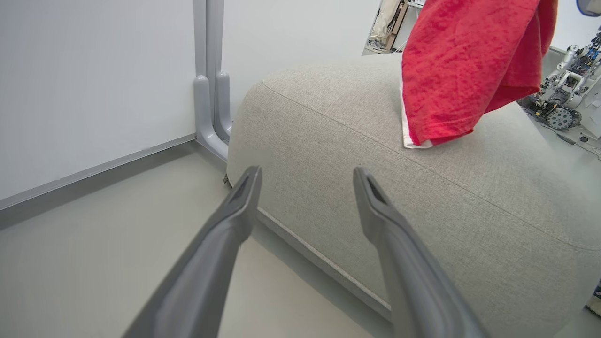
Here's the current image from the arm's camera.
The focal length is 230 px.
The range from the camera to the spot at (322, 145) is 31.1 centimetres.
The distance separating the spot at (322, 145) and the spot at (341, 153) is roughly 2.8 centimetres.
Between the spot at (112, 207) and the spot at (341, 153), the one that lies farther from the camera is the spot at (112, 207).
